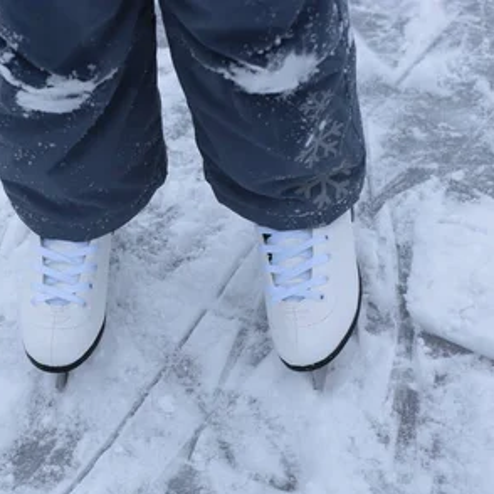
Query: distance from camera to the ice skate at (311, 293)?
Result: 1.160 m
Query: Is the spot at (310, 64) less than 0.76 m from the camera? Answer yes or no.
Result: no
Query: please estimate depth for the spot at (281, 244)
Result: 1.166 m
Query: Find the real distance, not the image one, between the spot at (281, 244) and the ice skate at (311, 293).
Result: 0.055 m
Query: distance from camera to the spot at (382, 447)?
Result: 1.139 m
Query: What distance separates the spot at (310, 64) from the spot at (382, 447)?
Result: 0.366 m
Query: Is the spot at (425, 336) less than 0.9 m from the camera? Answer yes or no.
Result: no
